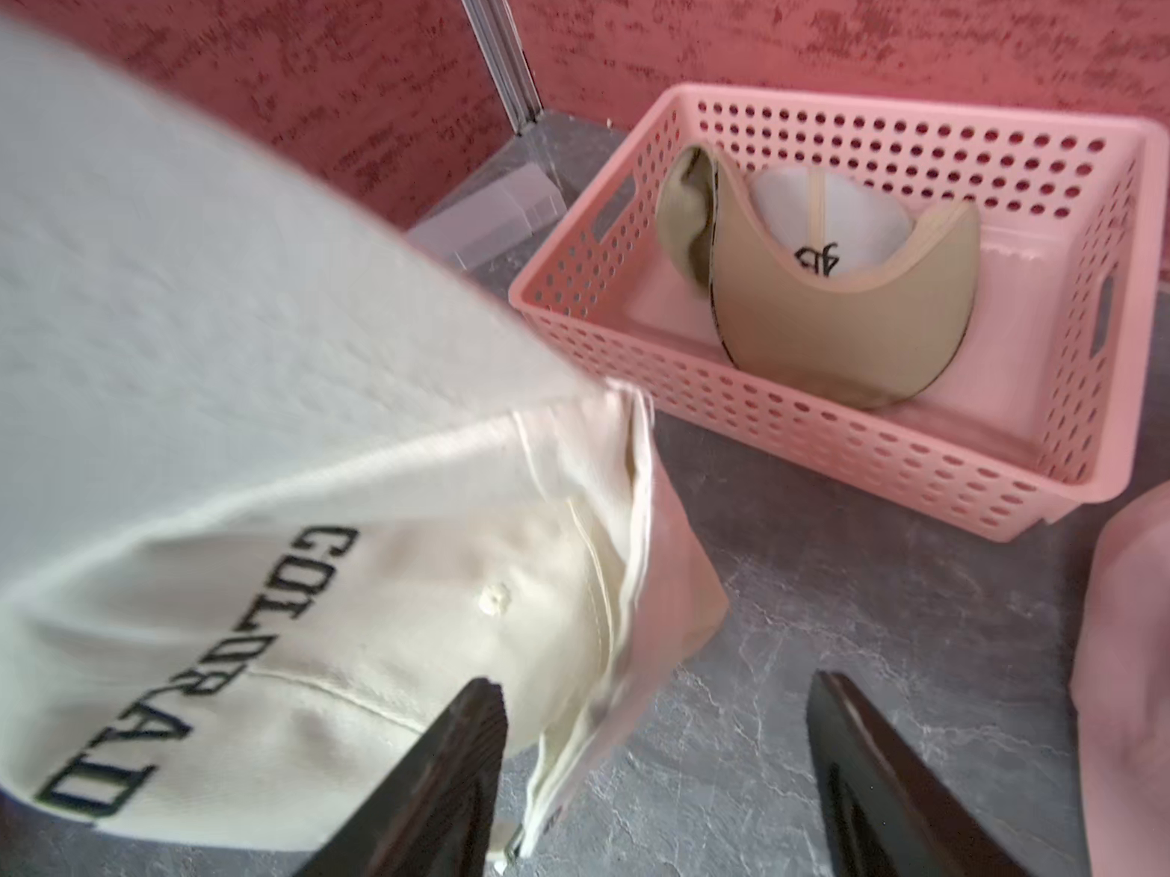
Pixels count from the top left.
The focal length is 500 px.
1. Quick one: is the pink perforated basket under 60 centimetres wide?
yes
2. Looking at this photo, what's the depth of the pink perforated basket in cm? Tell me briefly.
In this image, the depth of the pink perforated basket is roughly 30.1 centimetres.
